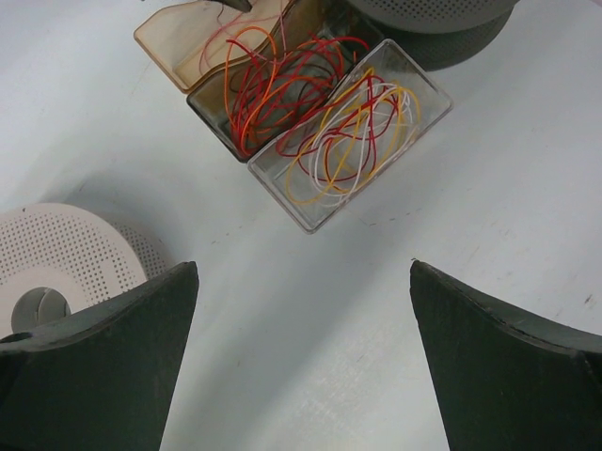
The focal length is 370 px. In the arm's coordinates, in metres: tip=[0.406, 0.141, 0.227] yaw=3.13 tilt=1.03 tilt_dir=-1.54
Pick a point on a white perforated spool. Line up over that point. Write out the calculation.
White perforated spool: pixel (61, 243)
Where the gripper would land: (320, 276)
Gap right in the image: about -0.218 m
Gap up in the image: about 0.027 m
Image right, in the arm's axes = (cos(yaw), sin(yaw)) = (cos(3.13), sin(3.13)) = (-1.000, 0.012)
Image up, in the arm's axes = (-sin(yaw), cos(yaw)) = (-0.012, -1.000)
Move = gap right * image right + gap up * image up = -0.218 * (-1.000, 0.012) + 0.027 * (-0.012, -1.000) = (0.218, -0.030) m
Target = tip + move = (0.406, 0.141) + (0.218, -0.030) = (0.624, 0.111) m
Distance to move = sqrt(0.218^2 + (-0.030)^2) = 0.220 m
Already lined up (within 0.02 m)? 0.220 >= 0.02, so no
